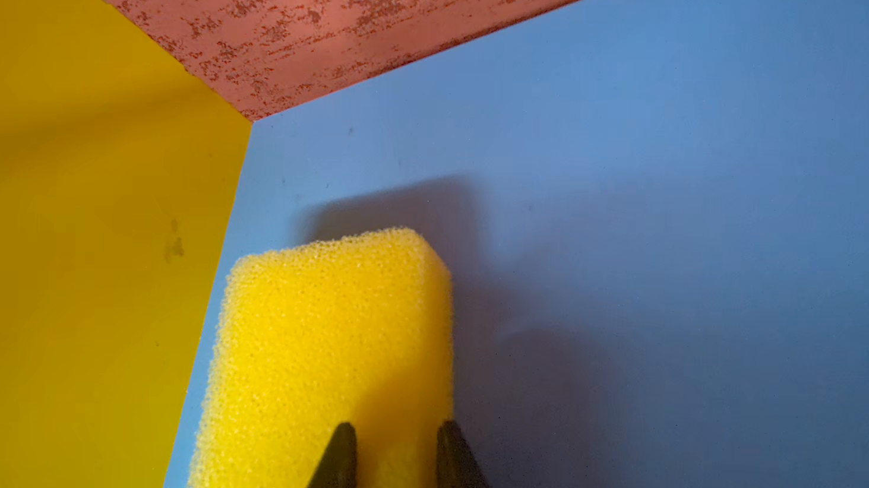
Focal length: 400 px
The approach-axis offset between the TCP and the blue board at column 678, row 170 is 4 centimeters.
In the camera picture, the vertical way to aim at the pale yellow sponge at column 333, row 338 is up.
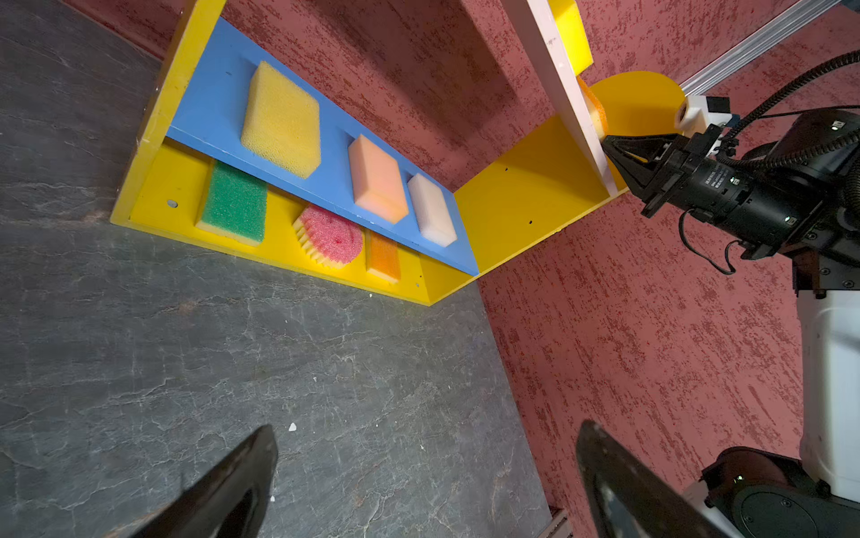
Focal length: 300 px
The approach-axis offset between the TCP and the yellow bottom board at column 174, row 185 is 30 centimeters.
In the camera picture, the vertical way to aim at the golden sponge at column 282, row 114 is up.
